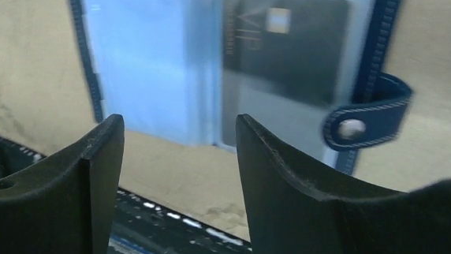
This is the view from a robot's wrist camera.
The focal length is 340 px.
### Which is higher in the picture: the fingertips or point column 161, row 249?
the fingertips

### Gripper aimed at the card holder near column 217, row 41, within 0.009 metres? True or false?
false

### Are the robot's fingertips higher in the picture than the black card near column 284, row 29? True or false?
false

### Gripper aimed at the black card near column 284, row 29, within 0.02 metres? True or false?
false

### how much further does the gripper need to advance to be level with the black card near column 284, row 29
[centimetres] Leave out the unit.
3

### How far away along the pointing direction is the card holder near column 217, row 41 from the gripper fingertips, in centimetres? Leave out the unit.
4

